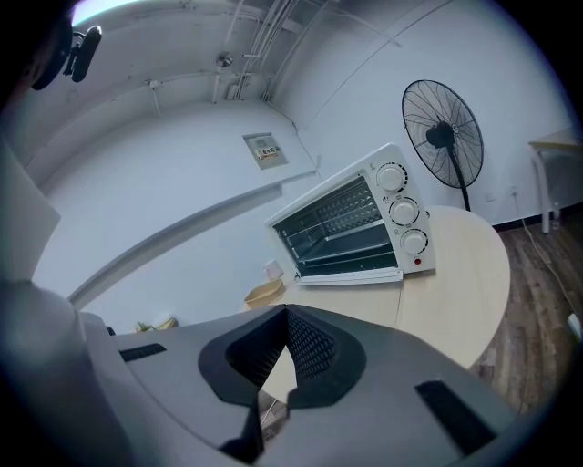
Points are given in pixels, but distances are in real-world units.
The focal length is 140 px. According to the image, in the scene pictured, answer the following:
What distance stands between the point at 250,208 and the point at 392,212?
4.575 ft

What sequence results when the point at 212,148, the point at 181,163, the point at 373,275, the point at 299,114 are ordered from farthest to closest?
the point at 299,114
the point at 212,148
the point at 181,163
the point at 373,275

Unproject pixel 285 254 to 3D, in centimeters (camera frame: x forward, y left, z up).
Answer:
(46.9, 1.7, -6.6)

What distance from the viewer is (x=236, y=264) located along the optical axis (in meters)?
1.270

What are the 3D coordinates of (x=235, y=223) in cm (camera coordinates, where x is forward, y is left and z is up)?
(133.4, 55.8, 12.9)

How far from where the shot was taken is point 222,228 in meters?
1.266

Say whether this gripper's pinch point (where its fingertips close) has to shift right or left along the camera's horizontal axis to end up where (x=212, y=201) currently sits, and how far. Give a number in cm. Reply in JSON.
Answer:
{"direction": "left", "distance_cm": 71.0}

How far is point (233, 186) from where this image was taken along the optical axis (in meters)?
1.266

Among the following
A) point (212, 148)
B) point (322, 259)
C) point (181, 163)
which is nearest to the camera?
point (322, 259)

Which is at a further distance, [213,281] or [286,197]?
[286,197]

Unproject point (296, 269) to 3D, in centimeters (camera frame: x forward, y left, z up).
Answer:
(47.2, -2.1, -11.9)

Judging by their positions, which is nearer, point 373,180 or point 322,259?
point 373,180

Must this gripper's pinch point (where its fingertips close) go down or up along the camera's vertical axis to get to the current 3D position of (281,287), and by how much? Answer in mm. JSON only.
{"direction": "down", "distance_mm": 139}

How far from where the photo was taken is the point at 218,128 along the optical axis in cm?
126.7

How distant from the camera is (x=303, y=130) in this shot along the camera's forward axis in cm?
170.9

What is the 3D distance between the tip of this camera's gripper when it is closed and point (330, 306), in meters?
0.258

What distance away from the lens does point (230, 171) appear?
1269 millimetres

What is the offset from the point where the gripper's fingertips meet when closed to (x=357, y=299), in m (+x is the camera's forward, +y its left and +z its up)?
(0.172, -0.160, -0.093)

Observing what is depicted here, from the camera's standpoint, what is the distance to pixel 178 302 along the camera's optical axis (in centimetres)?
94.8

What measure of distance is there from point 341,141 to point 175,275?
226.8 cm

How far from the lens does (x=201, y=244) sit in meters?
1.145

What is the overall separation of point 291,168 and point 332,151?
0.589 meters

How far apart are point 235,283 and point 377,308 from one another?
4.166 ft

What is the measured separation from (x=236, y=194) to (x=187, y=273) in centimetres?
86.8

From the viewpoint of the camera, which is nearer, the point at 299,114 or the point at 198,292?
the point at 198,292

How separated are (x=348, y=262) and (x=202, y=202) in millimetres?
1264

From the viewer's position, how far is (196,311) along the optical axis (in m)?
1.010
